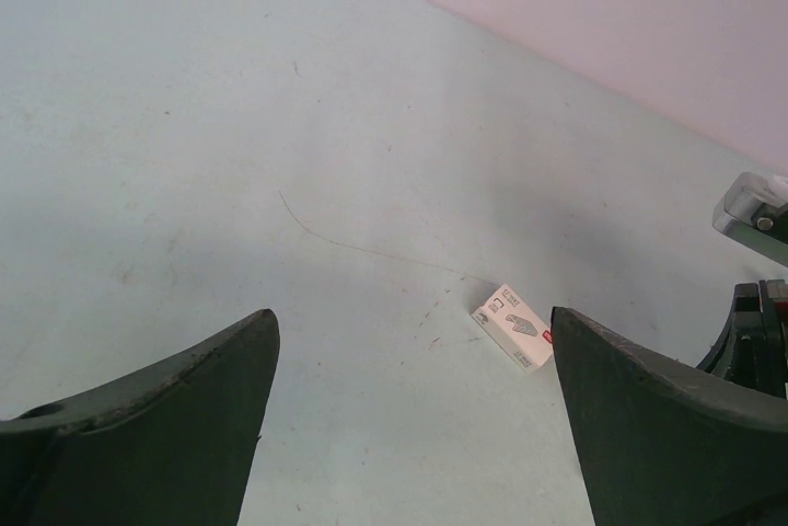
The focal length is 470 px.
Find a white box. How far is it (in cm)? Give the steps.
Location: (508, 320)
Endpoints: (488, 300), (547, 360)
Size in the image = √((547 − 488)² + (360 − 300)²) = 84 px
Actual size ≈ 5.4 cm
Depth = focal length × actual size / size in the image = 470 × 5.4 / 84 = 30.2 cm
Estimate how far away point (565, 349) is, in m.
0.136
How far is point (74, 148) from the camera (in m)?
0.271
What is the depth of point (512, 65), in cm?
55.6
